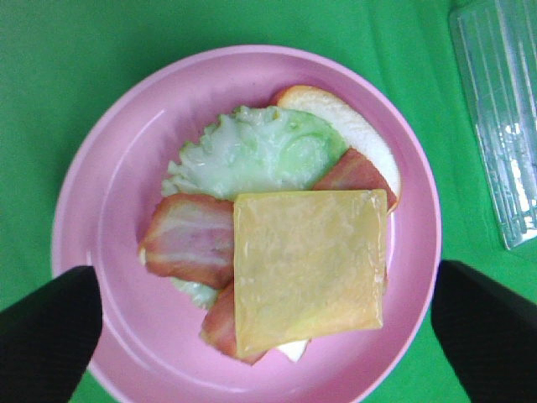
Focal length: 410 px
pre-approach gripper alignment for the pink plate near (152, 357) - Left by 60 mm and down by 95 mm
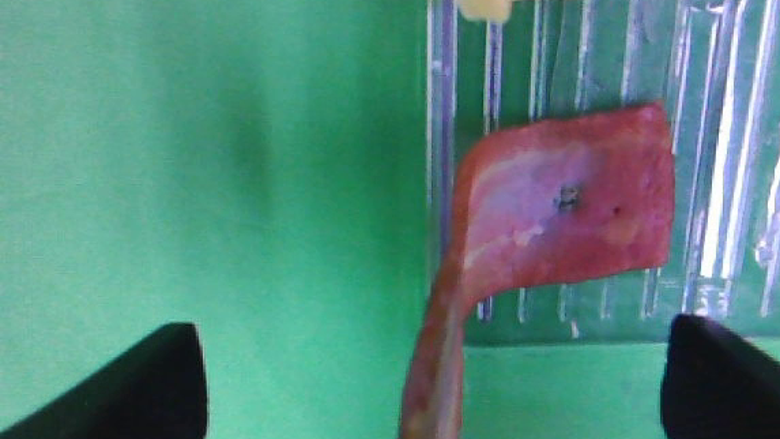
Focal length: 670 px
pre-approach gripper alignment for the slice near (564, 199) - Right by 33 mm and up by 11 mm
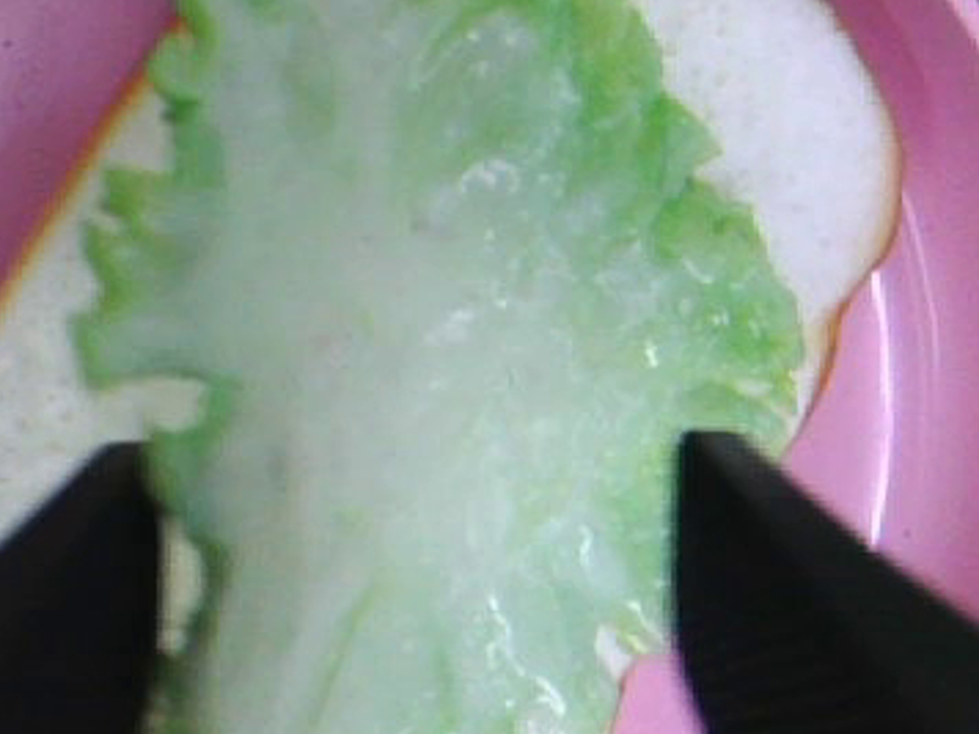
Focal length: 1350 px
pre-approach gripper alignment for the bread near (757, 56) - Right by 46 mm and up by 24 mm
